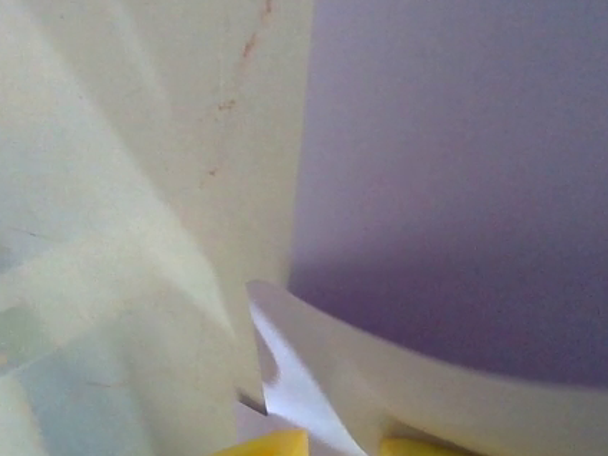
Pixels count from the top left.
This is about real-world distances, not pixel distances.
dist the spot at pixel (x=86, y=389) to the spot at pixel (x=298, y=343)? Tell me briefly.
approx 10.4 centimeters
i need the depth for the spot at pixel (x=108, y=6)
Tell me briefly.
Around 9.0 centimeters.
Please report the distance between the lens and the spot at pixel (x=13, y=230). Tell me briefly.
The camera is 15.2 centimeters from the spot at pixel (x=13, y=230).
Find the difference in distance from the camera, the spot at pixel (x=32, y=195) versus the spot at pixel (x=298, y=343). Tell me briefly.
It's 4.3 centimeters farther away.
